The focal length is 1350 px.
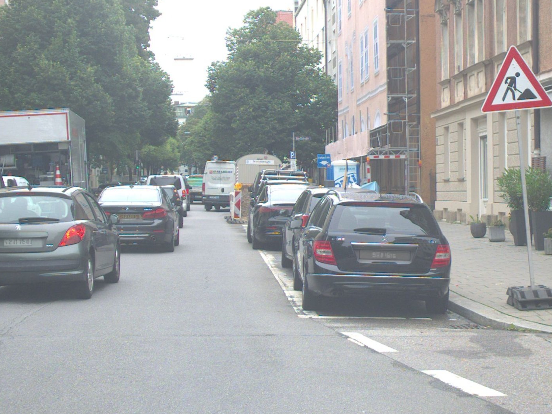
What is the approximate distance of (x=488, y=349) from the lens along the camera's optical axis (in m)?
12.5

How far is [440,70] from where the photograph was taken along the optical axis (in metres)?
50.9

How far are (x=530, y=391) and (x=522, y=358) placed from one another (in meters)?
1.82

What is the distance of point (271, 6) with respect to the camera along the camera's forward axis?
79.7m

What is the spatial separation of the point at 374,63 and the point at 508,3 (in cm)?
2209

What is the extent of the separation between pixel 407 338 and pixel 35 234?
565cm

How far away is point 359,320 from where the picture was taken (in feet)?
50.2

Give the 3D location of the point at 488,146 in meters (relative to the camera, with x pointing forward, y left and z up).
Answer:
(40.97, -6.49, 1.84)

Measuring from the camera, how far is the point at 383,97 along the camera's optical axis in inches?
2194

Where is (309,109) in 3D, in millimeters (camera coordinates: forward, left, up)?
(77208, -1897, 5528)

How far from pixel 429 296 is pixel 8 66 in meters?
47.9

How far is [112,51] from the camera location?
202 feet

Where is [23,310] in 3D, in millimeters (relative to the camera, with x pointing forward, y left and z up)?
(16132, 3012, -1222)

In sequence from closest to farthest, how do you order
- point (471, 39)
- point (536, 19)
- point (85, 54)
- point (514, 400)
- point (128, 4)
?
point (514, 400), point (536, 19), point (471, 39), point (85, 54), point (128, 4)

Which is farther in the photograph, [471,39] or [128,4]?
[128,4]

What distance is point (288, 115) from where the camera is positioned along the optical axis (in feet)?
247

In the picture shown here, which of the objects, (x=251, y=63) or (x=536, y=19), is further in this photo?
(x=251, y=63)

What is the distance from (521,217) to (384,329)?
18.4 meters

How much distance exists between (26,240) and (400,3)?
4004 cm

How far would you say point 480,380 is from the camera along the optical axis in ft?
34.0

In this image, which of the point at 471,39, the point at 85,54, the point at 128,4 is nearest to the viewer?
the point at 471,39

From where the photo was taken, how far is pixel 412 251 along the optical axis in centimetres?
1545

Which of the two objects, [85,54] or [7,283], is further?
[85,54]
